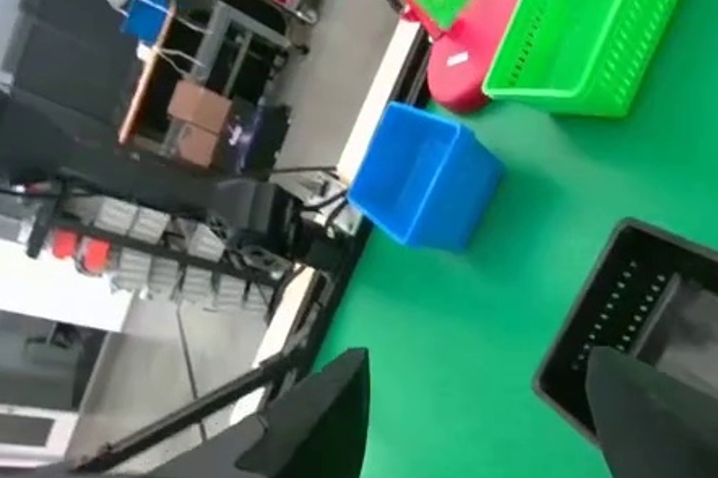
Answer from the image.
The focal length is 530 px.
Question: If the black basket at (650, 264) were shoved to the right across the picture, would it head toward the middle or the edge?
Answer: The edge.

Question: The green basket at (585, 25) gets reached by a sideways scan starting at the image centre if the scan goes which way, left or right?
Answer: Right.

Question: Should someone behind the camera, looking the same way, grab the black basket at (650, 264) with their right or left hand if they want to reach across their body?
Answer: Left.

